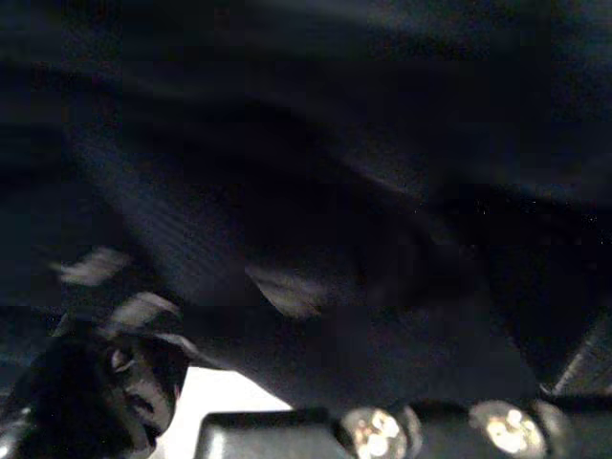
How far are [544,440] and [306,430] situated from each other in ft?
0.091

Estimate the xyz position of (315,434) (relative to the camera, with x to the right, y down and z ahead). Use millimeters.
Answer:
(1, 24, 44)

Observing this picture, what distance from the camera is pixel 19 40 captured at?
0.231 ft

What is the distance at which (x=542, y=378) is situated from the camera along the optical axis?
0.066 meters

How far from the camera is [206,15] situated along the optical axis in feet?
0.232

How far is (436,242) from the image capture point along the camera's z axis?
8.3 centimetres

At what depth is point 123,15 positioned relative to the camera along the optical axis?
70mm

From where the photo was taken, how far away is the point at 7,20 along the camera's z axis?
2.75 inches

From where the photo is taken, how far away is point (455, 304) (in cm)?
8.8

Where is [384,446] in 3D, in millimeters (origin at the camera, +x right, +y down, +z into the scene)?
(9, 25, 44)

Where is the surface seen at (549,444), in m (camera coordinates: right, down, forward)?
(0.038, 0.034, 0.060)

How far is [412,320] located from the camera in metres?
0.086

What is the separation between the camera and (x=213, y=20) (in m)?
0.071
